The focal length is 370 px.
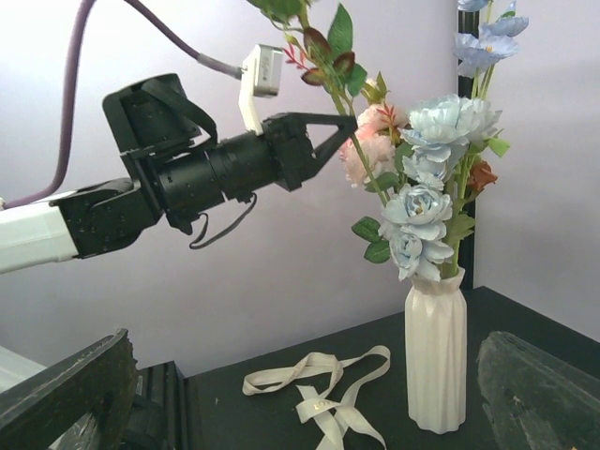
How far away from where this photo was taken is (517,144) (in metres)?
0.736

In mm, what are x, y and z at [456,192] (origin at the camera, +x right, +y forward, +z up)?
(185, 423, 39)

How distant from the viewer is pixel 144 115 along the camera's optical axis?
12.30 inches

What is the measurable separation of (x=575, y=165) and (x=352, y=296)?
50.2cm

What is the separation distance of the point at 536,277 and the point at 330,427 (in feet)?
1.758

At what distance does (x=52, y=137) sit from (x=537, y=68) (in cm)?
85.8

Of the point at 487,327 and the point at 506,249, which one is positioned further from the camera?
the point at 506,249

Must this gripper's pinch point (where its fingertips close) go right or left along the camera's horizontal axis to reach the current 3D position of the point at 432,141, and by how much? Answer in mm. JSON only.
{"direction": "right", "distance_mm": 131}

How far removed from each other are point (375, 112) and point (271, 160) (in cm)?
19.4

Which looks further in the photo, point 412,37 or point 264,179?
point 412,37

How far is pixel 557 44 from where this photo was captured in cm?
62.4

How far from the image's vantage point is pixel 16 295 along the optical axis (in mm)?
635

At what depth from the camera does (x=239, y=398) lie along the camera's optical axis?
0.632 meters

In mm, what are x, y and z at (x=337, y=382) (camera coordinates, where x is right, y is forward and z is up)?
(73, 637, -272)

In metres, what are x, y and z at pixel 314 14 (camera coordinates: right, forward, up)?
(0.035, 0.680, 0.395)

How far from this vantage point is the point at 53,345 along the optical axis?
26.54 inches

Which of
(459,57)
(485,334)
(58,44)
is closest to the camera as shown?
(459,57)

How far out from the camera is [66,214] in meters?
0.313

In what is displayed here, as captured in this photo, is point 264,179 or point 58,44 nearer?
point 264,179

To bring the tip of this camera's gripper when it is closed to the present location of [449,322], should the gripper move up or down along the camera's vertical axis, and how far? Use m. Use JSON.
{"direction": "down", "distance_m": 0.089}

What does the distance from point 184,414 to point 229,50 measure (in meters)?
0.636

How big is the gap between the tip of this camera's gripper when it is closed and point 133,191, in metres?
0.272

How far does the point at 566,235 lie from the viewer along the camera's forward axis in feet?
2.221

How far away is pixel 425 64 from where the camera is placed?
77.8cm

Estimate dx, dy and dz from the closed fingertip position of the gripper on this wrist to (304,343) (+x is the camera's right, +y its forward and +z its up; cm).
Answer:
(1.4, 66.6, -21.0)

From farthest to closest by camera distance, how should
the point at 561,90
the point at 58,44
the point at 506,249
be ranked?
1. the point at 506,249
2. the point at 561,90
3. the point at 58,44

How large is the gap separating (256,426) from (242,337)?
23.8 centimetres
